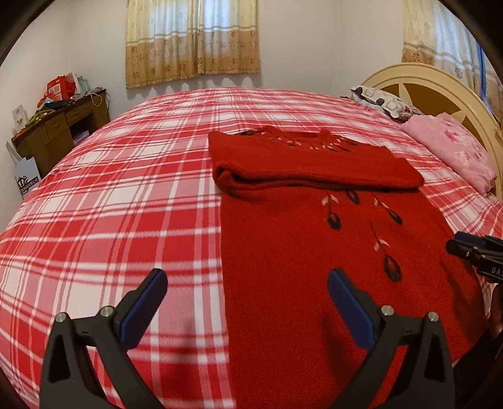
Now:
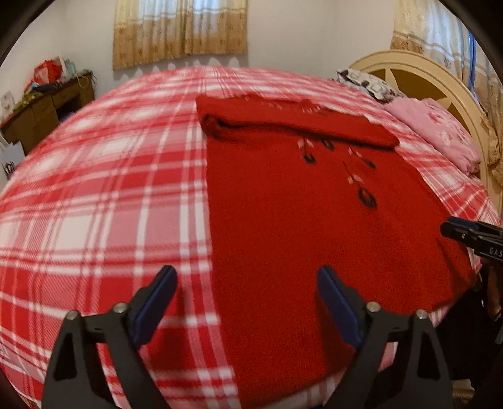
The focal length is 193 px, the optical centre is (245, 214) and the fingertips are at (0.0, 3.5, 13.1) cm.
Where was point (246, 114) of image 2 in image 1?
[265, 163]
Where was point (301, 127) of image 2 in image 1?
[325, 178]
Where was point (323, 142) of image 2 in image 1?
[348, 193]
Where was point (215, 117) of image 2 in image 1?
[230, 169]
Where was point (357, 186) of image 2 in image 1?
[383, 253]
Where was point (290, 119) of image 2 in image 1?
[313, 167]
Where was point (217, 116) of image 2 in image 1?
[232, 169]
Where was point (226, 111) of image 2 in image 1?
[243, 158]
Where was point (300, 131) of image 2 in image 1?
[324, 182]
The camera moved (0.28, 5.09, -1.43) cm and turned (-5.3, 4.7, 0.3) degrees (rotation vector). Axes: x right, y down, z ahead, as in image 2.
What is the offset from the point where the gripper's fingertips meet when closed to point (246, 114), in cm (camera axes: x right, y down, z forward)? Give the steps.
In image 1: (265, 163)
Lens distortion: too large to triangulate
Depth by eye ≈ 23.7 cm
Right of the camera ≈ 0.2 cm
Down from the camera ≈ -13.7 cm
Offset = (right, down, depth) - fingertips = (0.2, -13.7, 23.7) - (0.0, 3.5, 13.1) = (0.2, -17.2, 10.6) cm
Would the fingertips close on that exact spot? no
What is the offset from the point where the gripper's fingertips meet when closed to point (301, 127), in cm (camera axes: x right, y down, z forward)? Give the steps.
In image 1: (325, 178)
Lens distortion: too large to triangulate
Depth by eye ≈ 22.7 cm
Right of the camera ≈ 7.4 cm
Down from the camera ≈ -11.4 cm
Offset = (right, down, depth) - fingertips = (7.4, -11.4, 22.7) - (0.0, 3.5, 13.1) = (7.4, -14.9, 9.6) cm
Would the fingertips close on that exact spot? no
